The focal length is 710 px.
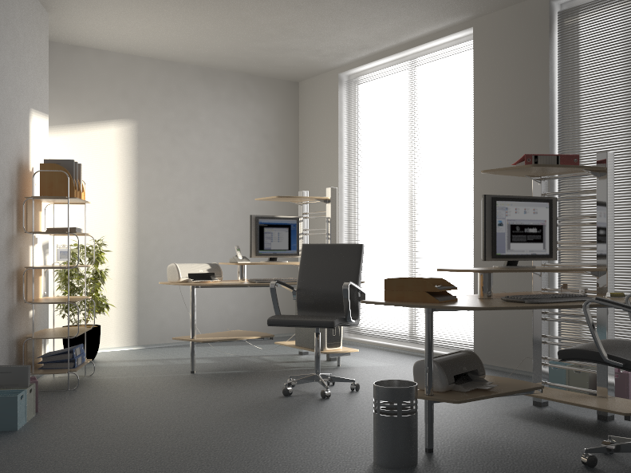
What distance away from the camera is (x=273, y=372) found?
5.79 meters

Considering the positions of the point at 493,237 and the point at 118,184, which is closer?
the point at 493,237

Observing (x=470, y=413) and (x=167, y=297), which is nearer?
(x=470, y=413)

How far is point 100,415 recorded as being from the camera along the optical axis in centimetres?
429

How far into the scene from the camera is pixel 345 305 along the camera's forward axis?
4.78 m

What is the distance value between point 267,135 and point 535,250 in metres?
4.66

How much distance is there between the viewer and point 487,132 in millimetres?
5937

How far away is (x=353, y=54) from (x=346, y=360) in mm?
3100

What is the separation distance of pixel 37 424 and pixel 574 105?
14.1ft

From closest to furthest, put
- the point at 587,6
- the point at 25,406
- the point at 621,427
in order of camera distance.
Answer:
the point at 621,427
the point at 25,406
the point at 587,6

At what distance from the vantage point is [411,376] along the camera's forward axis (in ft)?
18.2

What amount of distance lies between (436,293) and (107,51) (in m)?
4.90

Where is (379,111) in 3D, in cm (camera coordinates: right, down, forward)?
(66, -128, 726)

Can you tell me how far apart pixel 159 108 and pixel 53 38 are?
1.19m

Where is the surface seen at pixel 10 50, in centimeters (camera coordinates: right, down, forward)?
(-212, -129, 504)

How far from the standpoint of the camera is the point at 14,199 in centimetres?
512

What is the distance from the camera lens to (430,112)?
667 centimetres

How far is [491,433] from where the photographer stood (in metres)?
3.78

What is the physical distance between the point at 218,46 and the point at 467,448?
487cm

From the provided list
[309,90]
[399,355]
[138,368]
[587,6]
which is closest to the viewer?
[587,6]

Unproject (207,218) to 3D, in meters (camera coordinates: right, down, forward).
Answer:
(-1.17, -0.20, 7.74)

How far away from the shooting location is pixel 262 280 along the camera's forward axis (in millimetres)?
5805

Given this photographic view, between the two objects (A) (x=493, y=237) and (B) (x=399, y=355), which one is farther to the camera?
(B) (x=399, y=355)
